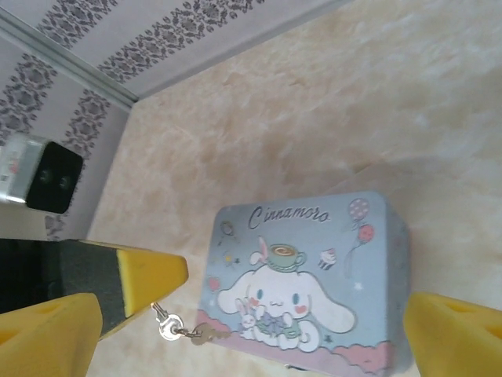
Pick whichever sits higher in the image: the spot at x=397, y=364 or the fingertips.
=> In the image, the fingertips appear higher than the spot at x=397, y=364.
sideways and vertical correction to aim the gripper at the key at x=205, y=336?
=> The gripper is lined up with the key at x=205, y=336 once it moves 1.6 inches to the left and 6.5 inches down.
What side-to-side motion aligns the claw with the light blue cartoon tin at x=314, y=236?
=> The horizontal offset in the image from the tool tip to the light blue cartoon tin at x=314, y=236 is 2.0 inches to the right.
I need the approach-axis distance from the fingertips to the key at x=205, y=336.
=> The fingertips would come level with the key at x=205, y=336 after a forward move of 4.9 inches.
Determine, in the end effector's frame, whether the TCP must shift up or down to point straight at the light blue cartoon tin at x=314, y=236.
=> To aim directly at the light blue cartoon tin at x=314, y=236, the end effector must shift, in its own frame, down.
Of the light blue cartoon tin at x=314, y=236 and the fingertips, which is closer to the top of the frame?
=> The light blue cartoon tin at x=314, y=236 is closer to the top edge than the fingertips.
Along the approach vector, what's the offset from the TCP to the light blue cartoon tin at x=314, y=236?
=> The forward distance from the fingertips along the tool axis to the light blue cartoon tin at x=314, y=236 is 5.4 inches.
